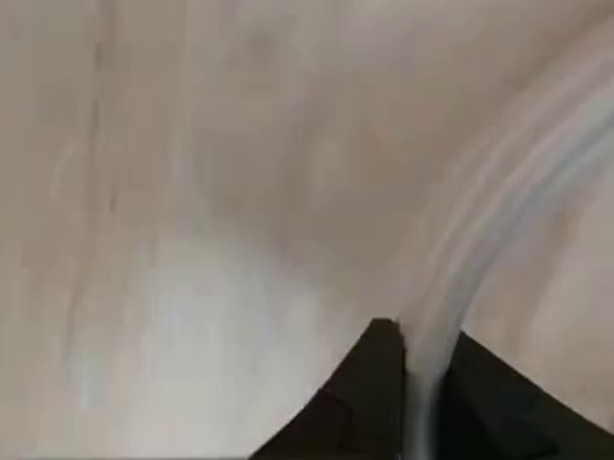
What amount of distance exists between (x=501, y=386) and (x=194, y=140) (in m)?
0.066

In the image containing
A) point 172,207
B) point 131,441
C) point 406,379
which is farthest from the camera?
point 131,441

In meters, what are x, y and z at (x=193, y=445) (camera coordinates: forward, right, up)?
(0.133, -0.026, -0.050)

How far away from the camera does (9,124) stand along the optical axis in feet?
0.317

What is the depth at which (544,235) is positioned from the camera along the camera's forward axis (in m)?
0.130

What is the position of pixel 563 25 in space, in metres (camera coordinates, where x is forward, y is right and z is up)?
(0.111, 0.051, 0.041)

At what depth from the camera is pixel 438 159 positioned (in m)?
0.116

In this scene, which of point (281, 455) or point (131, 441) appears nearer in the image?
point (281, 455)

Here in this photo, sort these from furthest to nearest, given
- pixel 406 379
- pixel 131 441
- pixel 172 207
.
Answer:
pixel 131 441 > pixel 172 207 > pixel 406 379

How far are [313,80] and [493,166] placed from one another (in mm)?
37

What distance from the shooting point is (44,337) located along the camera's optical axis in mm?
114

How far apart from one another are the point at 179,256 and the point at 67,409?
0.135ft

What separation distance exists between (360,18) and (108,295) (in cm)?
7.0

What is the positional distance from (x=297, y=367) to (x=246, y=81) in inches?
2.56

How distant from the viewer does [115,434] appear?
0.127 meters

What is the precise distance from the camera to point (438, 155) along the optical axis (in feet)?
0.380

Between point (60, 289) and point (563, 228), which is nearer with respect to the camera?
point (60, 289)

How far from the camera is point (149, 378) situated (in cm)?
12.3

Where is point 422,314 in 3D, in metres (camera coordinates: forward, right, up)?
(0.095, 0.020, -0.014)

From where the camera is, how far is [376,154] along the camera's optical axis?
0.113 meters

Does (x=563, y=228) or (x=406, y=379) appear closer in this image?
(x=406, y=379)

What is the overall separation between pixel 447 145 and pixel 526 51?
0.024 metres

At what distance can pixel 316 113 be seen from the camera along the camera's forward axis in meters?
0.107
